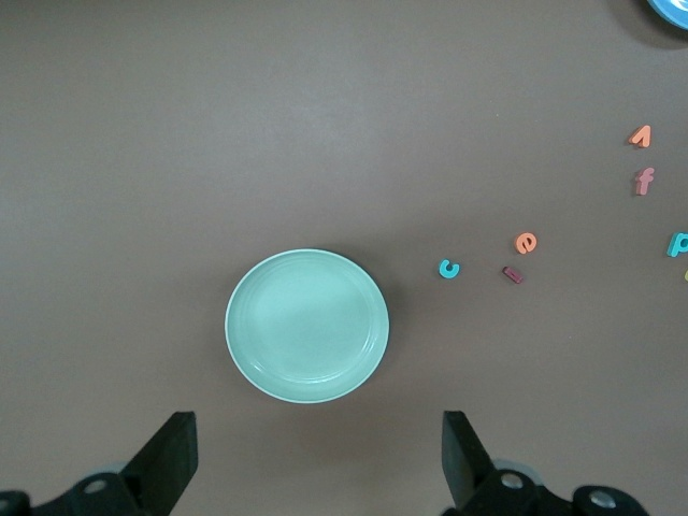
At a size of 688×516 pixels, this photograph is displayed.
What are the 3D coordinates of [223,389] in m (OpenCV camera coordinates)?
(-0.162, 0.165, 0.540)

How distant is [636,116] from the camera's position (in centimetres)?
49.9

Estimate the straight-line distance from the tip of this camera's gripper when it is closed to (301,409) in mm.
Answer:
412

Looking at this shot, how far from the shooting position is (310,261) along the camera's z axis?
0.51 metres

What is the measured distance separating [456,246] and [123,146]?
0.41 metres

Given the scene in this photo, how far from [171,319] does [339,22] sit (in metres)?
0.41

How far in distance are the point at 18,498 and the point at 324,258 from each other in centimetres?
40.9

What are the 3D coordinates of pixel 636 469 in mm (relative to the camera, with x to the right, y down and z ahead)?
(415, 296, 593)

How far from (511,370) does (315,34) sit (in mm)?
482

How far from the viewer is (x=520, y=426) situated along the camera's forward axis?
0.57 metres

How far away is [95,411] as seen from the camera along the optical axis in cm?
53.8

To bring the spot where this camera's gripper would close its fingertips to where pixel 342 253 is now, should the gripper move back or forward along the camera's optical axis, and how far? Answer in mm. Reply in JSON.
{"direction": "forward", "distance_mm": 350}

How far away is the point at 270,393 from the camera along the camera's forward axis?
20.27 inches

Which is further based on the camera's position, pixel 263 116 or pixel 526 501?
pixel 263 116

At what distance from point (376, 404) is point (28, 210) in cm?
49.0

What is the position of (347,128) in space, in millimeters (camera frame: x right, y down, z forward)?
(1, -157, 486)

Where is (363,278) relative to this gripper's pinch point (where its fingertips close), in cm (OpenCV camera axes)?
(3.0, -4.3, 33.5)

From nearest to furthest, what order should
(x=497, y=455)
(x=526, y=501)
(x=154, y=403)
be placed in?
(x=526, y=501)
(x=154, y=403)
(x=497, y=455)

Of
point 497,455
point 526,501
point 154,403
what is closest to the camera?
point 526,501

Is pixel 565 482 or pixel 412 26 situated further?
pixel 565 482

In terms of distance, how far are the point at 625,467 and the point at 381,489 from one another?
0.35m

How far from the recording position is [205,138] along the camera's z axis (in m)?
0.48

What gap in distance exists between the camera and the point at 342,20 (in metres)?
0.46

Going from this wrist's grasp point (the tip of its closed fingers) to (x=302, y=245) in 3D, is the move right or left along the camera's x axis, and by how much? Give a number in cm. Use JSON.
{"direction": "left", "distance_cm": 4.4}

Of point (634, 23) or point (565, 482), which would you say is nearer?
point (634, 23)

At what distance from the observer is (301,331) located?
1.725 ft

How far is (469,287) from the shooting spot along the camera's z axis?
0.53 m
